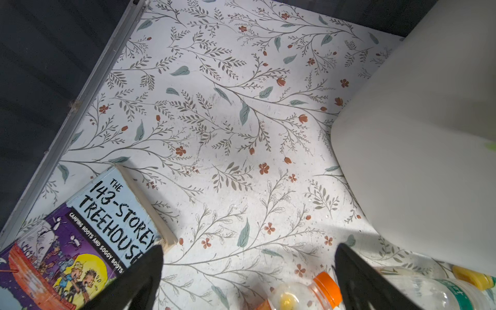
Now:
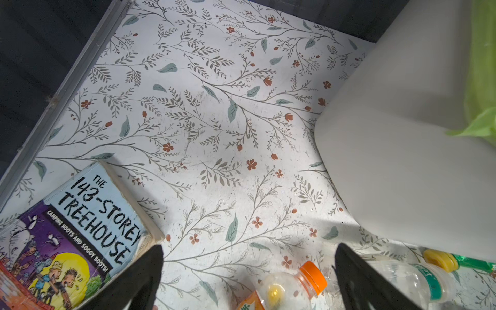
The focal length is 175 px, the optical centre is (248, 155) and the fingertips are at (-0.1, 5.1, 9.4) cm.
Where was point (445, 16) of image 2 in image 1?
out of view
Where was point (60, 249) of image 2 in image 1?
[81, 250]
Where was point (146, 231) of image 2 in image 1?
[159, 236]
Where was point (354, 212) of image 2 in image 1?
[373, 220]
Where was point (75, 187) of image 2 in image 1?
[94, 190]
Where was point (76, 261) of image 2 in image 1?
[95, 262]
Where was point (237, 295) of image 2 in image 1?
[249, 302]
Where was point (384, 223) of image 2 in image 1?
[403, 234]
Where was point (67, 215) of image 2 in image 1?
[87, 217]
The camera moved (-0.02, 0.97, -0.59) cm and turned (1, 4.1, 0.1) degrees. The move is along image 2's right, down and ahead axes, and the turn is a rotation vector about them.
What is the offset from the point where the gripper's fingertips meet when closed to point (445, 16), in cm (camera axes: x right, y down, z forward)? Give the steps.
Match in image 1: out of view, so can't triangulate
Estimated depth ≈ 10.5 cm
Right of the camera ≈ 11.9 cm
Down from the camera ≈ -7.8 cm
From the fingertips = (right, down, depth) − fingertips = (11.9, -7.8, 10.5) − (-0.1, 5.1, 9.4) = (12.0, -12.9, 1.1) cm
Would the fingertips close on that exact spot? no
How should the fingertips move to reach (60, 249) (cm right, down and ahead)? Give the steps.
Match in image 1: (81, 250)
Lens distortion: small
Without the rotation = (81, 250) rotated by (-1, -4.1, -0.1) degrees = (54, 262)
Parallax in y = 262 − 249 = 13 px
Pixels from centre = 262 − 155 = 107 px
Depth = (focal length × move down − pixels from centre × move ahead) / parallax = (175 × 0.97 − 107 × (-0.59)) / 13 = (169.75 − (-63.13)) / 13 = 232.88 / 13 = 17.9 cm
Right of the camera ≈ -19.3 cm
Down from the camera ≈ 9.0 cm
From the fingertips = (right, down, depth) − fingertips = (-19.3, 9.0, 17.9) − (-0.1, 5.1, 9.4) = (-19.2, 3.9, 8.5) cm
Would the fingertips close on that exact spot? no
